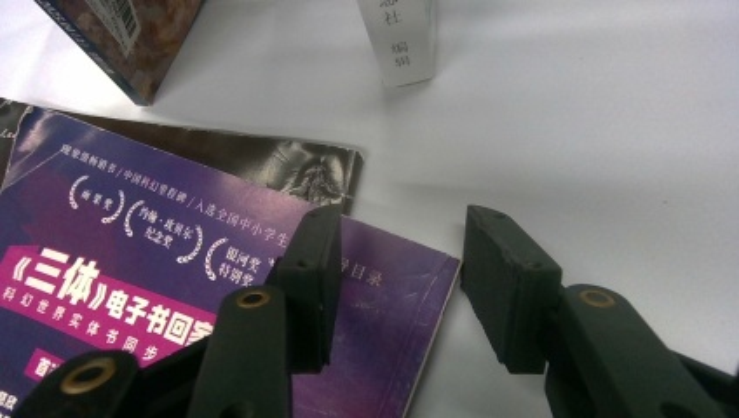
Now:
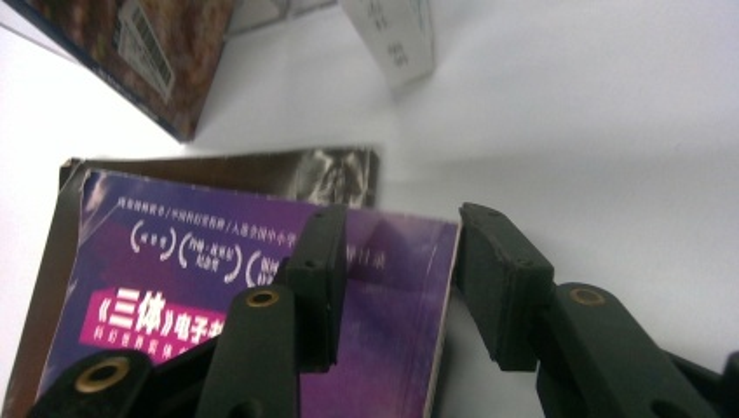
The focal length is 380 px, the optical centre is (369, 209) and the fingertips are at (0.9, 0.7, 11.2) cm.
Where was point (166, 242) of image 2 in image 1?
[112, 205]
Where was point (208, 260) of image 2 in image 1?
[160, 234]
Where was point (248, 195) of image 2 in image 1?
[218, 172]
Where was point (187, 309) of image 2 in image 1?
[125, 284]
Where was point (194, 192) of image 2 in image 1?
[155, 155]
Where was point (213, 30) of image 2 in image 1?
out of view
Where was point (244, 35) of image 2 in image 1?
out of view
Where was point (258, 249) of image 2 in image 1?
[225, 235]
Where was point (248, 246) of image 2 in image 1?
[211, 227]
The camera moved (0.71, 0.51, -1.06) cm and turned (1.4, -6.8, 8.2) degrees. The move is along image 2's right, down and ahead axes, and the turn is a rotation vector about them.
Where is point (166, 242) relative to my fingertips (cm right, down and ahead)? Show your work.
Match in image 1: (112, 205)
Lens distortion: small
Corrected for the turn = (112, 205) rotated by (-1.4, 6.8, -8.2) degrees = (175, 245)
Disparity in x = 175 - 166 = 9 px, too small to triangulate
Estimated depth ≈ 16.1 cm
Right of the camera = (x - centre x) × depth / focal length = (166 - 369) × 16.1 / 380 = -8.6 cm
Down from the camera = (y - centre y) × depth / focal length = (242 - 209) × 16.1 / 380 = 1.4 cm
Offset = (right, down, depth) - fingertips = (-8.6, 1.4, 16.1) - (0.9, 0.7, 11.2) = (-9.5, 0.7, 4.9) cm
If I closed now, would that point be between the fingertips? no
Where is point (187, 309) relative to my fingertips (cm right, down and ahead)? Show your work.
Match in image 1: (125, 284)
Lens distortion: small
Corrected for the turn = (125, 284) rotated by (-1.4, 6.8, -8.2) degrees = (196, 318)
Disparity in x = 196 - 187 = 9 px, too small to triangulate
Estimated depth ≈ 14.7 cm
Right of the camera = (x - centre x) × depth / focal length = (187 - 369) × 14.7 / 380 = -7.0 cm
Down from the camera = (y - centre y) × depth / focal length = (309 - 209) × 14.7 / 380 = 3.9 cm
Offset = (right, down, depth) - fingertips = (-7.0, 3.9, 14.7) - (0.9, 0.7, 11.2) = (-7.9, 3.2, 3.5) cm
If I closed now, would that point be between the fingertips? no
